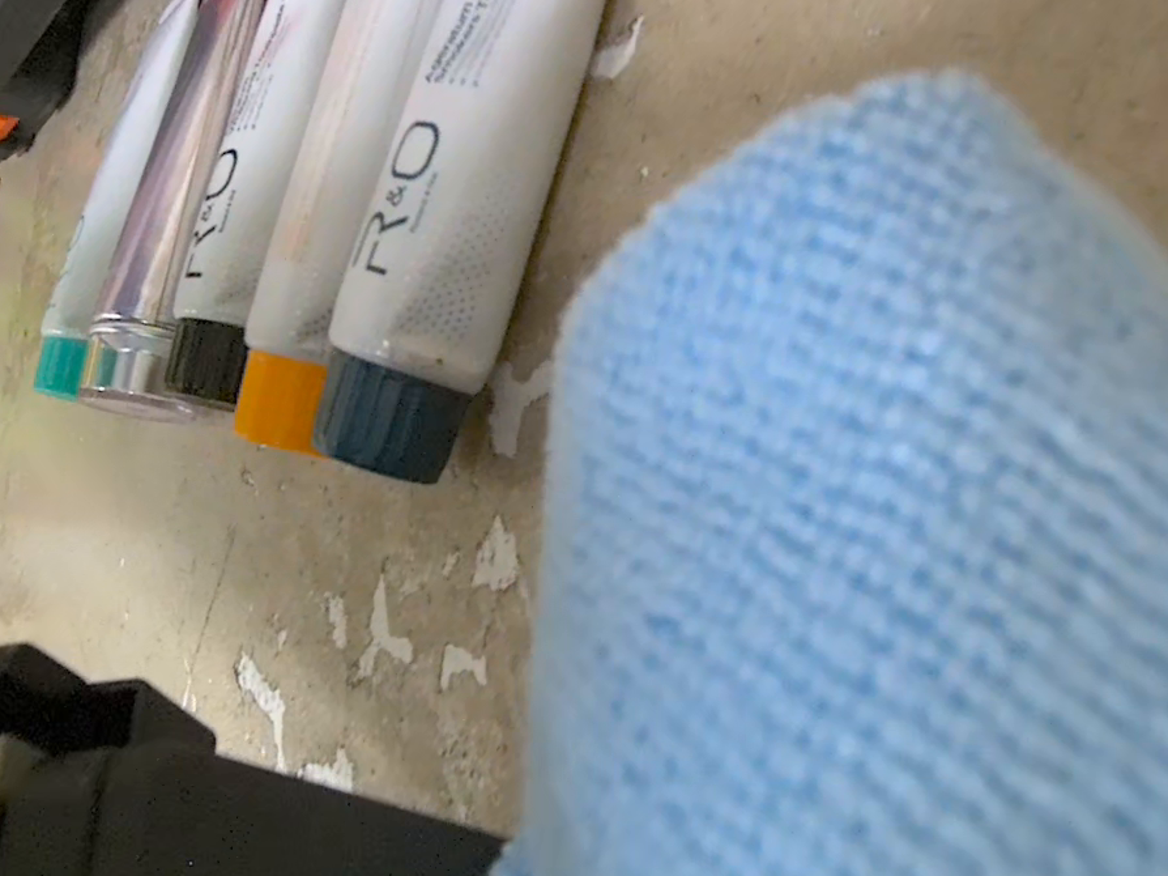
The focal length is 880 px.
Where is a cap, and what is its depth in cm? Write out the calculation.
Location: (389, 421)
Edge pixels: (323, 400), (454, 444)
Size in pixels = sqrt((454 - 323)^2 + (444 - 400)^2) = 138 px
Real size ≈ 2.6 cm
Distance from the camera = focal length * real size / size in pixels = 880 * 2.6 / 138 = 16.6 cm
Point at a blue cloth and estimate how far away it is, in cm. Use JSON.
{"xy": [869, 459], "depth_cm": 5.2}
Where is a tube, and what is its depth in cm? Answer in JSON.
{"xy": [442, 242], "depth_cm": 16.4}
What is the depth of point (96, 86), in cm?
44.1
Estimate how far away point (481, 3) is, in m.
0.177
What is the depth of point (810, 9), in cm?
14.3
